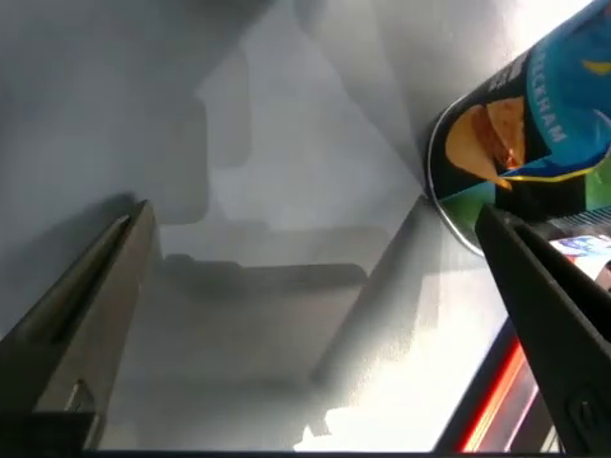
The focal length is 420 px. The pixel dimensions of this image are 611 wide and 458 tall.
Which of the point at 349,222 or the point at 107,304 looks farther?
the point at 349,222

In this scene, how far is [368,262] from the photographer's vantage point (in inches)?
5.72

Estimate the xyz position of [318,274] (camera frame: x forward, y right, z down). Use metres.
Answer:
(0.140, 0.005, 0.015)

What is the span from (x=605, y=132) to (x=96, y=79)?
0.145 metres

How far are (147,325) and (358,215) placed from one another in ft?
0.256

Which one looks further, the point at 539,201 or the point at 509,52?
the point at 509,52

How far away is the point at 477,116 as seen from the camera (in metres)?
0.134

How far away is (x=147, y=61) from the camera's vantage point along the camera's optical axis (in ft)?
0.464

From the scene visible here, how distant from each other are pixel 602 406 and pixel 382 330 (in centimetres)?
7.0

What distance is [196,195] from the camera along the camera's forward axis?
137mm

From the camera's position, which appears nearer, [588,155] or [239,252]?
[588,155]

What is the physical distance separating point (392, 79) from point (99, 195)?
0.110 m

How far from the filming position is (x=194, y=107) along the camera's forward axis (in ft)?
0.465

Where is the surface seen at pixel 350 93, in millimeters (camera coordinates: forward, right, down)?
(153, 16, -49)

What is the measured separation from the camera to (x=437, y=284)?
5.92 inches

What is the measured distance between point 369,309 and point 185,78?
10.1cm

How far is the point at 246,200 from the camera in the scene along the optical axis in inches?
5.48

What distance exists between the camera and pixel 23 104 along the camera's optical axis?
0.132 meters

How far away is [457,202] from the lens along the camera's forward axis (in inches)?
5.75

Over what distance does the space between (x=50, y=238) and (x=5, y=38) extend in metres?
0.069

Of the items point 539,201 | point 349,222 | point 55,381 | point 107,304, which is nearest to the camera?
point 55,381

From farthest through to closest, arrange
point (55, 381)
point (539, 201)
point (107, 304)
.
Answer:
point (539, 201), point (107, 304), point (55, 381)

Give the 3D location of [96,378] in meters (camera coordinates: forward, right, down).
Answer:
(0.087, -0.045, 0.032)
